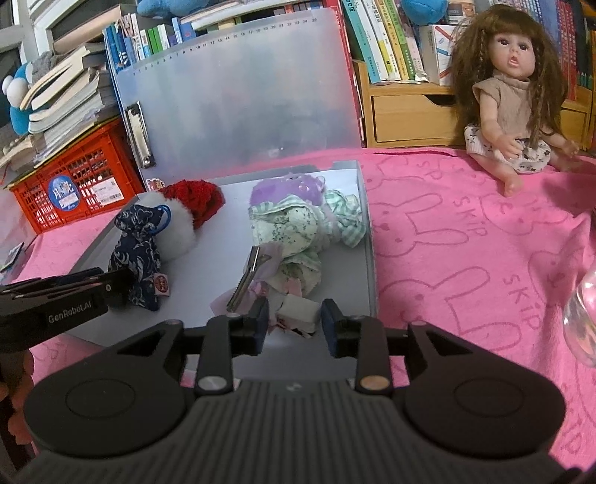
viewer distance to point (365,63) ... 316 millimetres.
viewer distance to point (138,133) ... 331 millimetres.
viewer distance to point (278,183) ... 273 millimetres.
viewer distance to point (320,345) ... 161 millimetres.
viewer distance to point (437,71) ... 311 millimetres.
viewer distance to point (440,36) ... 273 millimetres.
